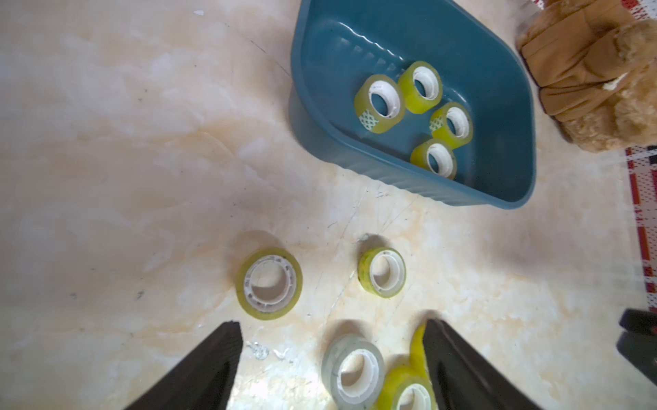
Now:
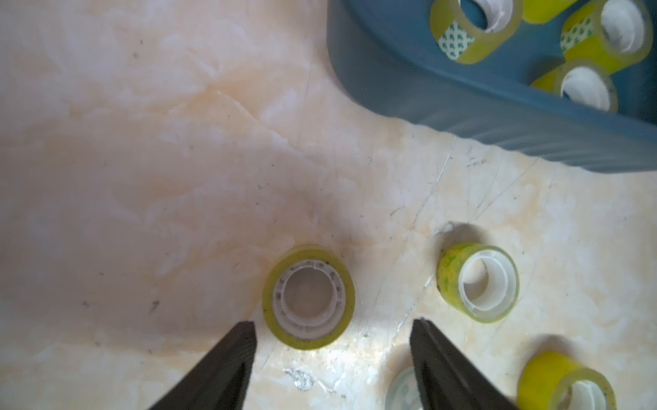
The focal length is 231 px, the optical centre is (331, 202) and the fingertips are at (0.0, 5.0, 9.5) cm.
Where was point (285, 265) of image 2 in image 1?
[253, 261]
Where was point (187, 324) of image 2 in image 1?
[167, 310]
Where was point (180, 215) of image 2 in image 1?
[168, 223]
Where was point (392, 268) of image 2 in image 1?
[328, 265]
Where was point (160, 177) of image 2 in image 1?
[153, 193]
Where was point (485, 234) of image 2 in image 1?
[388, 242]
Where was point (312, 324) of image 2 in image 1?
[271, 303]
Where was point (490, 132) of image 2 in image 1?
[388, 177]
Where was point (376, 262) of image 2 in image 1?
[317, 261]
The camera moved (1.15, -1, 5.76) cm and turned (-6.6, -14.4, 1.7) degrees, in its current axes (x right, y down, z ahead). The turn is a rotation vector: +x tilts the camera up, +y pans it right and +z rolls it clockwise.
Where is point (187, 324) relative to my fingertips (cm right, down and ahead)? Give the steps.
Same point in image 1: (167, 310)
Lens distortion: small
Without the rotation = (167, 310) rotated by (6.6, 14.4, -1.7) degrees = (249, 271)
Parallax in x = 249 - 187 = 62 px
Pixels from centre = 249 - 331 = -82 px
Depth = (focal length * move right - pixels from centre * move ahead) / parallax = (231 * 1.15 - (-82) * 5.76) / 62 = (265.65 - (-472.32)) / 62 = 737.97 / 62 = 11.9 cm
Right of the camera ~ -7.4 cm
Down from the camera ~ 5.9 cm
Offset = (right, down, depth) - fingertips = (-7.4, 5.9, 11.9) - (0.0, 5.0, 9.5) = (-7.4, 0.9, 2.4) cm
Would the fingertips close on that exact spot? no
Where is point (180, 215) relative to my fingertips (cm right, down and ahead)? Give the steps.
Same point in image 1: (168, 223)
Lens distortion: small
Without the rotation = (168, 223) rotated by (6.6, 14.4, -1.7) degrees = (244, 199)
Parallax in x = 244 - 180 = 64 px
Pixels from centre = 244 - 331 = -87 px
Depth = (focal length * move right - pixels from centre * move ahead) / parallax = (231 * 1.15 - (-87) * 5.76) / 64 = (265.65 - (-501.12)) / 64 = 766.77 / 64 = 12.0 cm
Right of the camera = (x - centre x) * depth / focal length = (180 - 331) * 12.0 / 231 = -7.8 cm
Down from the camera = (y - centre y) * depth / focal length = (215 - 202) * 12.0 / 231 = 0.7 cm
Offset = (right, down, depth) - fingertips = (-7.8, 0.7, 12.0) - (0.0, 5.0, 9.5) = (-7.8, -4.3, 2.5) cm
Would the fingertips close on that exact spot? no
